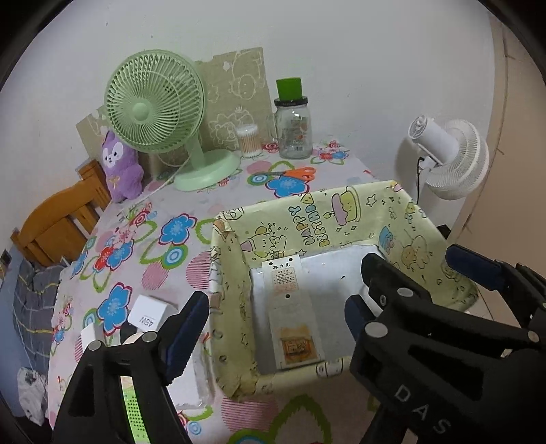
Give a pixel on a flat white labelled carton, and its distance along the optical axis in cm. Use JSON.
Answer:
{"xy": [290, 307], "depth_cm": 19.3}

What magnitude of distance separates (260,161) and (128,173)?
1.147 ft

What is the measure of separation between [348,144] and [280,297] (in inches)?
22.72

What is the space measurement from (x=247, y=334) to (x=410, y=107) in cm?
78.9

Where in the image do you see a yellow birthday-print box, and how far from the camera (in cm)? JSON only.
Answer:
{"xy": [307, 219], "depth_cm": 20.8}

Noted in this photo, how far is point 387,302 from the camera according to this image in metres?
0.07

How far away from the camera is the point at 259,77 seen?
41.8cm

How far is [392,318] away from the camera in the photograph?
63 millimetres

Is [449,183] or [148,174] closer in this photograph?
[449,183]

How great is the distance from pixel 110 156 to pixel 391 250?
2.109 feet

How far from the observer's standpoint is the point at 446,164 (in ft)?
1.47

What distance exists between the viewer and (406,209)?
179mm

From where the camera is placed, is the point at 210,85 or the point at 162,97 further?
the point at 210,85

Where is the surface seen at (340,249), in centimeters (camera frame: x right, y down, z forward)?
(8.1, 1.3, 25.2)

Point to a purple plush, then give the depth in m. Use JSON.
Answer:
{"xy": [119, 164], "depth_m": 0.409}

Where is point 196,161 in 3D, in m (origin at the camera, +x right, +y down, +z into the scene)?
(-0.184, -0.180, 0.444)

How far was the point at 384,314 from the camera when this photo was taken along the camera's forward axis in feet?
0.21

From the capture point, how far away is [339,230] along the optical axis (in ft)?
0.74

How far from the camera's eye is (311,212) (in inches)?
8.06

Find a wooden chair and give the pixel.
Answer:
[58,225]

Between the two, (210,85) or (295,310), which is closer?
(295,310)

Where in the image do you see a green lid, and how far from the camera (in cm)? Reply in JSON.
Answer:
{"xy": [290, 89], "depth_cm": 34.3}

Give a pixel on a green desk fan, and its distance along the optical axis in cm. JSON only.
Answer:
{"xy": [154, 102], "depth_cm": 24.6}
